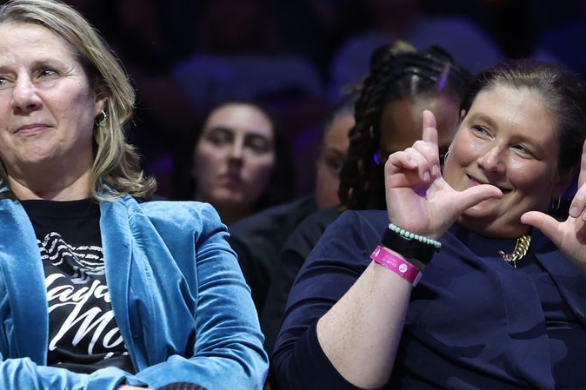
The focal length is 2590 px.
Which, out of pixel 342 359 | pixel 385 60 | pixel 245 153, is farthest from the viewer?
pixel 245 153

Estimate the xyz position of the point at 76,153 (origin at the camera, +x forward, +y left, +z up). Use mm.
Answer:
(4755, 398, 77)

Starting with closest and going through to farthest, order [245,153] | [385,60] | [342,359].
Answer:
[342,359], [385,60], [245,153]

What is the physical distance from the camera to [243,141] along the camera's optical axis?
26.2 ft

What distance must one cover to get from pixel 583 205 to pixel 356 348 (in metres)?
0.48

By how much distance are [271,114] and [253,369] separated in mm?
3917

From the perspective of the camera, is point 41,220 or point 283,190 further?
point 283,190

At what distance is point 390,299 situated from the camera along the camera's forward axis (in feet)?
13.2

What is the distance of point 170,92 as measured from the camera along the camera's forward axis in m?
10.4

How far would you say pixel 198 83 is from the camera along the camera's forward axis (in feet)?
34.9

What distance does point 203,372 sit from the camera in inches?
165

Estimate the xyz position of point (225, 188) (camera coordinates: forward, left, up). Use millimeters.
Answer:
(7923, 206, 21)

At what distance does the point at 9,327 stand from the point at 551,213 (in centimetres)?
107

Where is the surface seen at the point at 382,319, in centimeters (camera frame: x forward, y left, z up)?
(402, -14, -19)

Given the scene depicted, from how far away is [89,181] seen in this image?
15.7 ft

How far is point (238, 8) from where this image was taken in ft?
35.8

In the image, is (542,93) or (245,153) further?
(245,153)

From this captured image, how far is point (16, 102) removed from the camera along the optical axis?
4607 millimetres

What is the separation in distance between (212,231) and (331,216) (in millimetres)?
1309

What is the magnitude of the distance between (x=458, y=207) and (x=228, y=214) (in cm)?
385

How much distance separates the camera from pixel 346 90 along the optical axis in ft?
22.7

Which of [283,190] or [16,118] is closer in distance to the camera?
[16,118]

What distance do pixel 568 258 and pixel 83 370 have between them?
83 cm
